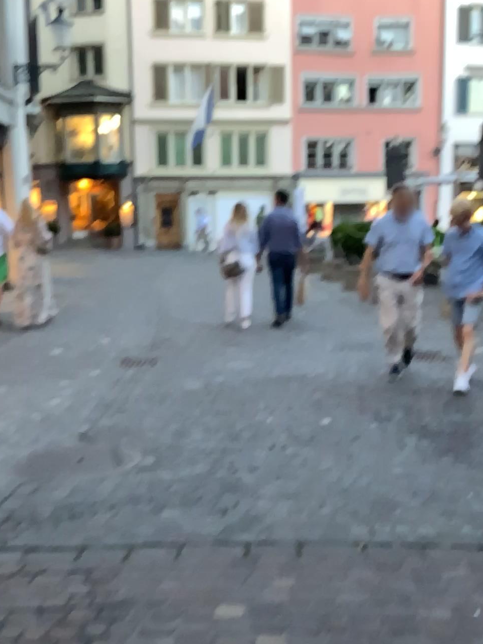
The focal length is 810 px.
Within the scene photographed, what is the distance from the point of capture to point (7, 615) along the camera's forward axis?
8.89ft

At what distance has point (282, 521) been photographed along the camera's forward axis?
3450 millimetres

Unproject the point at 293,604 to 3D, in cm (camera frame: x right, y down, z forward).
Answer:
(17, 95, 268)

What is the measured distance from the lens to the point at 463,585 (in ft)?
9.19

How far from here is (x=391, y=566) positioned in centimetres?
297

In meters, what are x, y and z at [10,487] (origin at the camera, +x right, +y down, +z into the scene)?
(-1.16, 0.84, 4.06)

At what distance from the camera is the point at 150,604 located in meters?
2.73

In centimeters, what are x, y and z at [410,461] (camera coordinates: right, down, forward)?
(89, 73, 422)

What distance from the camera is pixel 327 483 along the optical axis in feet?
12.8

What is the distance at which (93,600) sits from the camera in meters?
2.78

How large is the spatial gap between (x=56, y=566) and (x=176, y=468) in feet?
4.04

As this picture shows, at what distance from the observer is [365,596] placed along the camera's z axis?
2.72 meters

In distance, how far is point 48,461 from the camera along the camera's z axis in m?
4.48
